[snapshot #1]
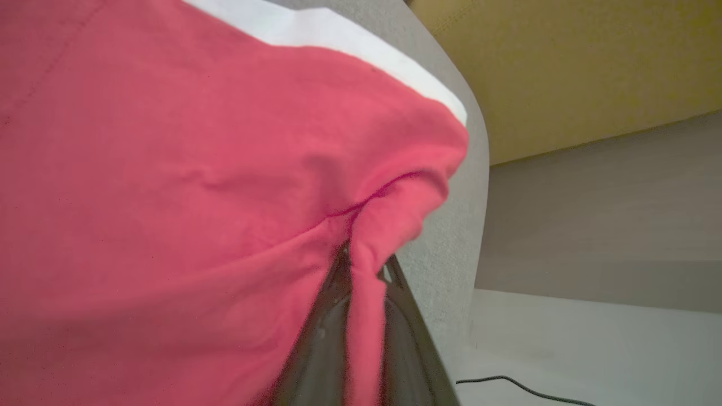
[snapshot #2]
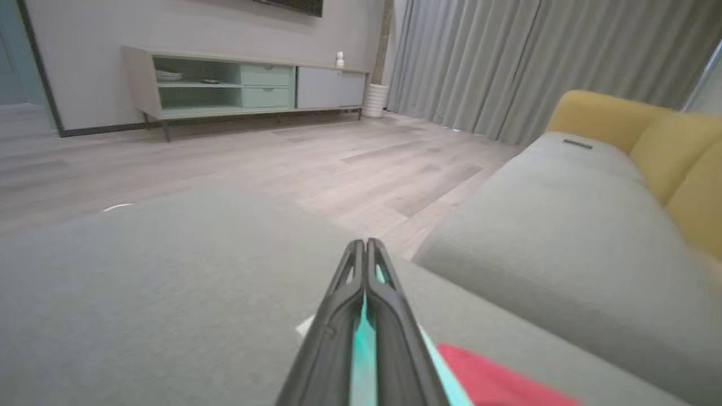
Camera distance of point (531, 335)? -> 12.2 in
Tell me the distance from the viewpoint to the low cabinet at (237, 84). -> 74.8 in
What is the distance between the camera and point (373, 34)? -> 124.2 in
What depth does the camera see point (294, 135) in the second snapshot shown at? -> 87.6 in
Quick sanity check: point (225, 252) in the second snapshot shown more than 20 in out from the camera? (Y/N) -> N
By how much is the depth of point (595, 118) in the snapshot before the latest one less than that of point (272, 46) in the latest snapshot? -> 76.9 in
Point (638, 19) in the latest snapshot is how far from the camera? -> 89.5 in
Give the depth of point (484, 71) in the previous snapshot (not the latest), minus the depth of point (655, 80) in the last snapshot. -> -78.6 in
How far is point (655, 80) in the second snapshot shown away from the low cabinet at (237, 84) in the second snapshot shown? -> 139.7 in
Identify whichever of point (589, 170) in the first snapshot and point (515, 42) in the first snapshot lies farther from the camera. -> point (589, 170) in the first snapshot
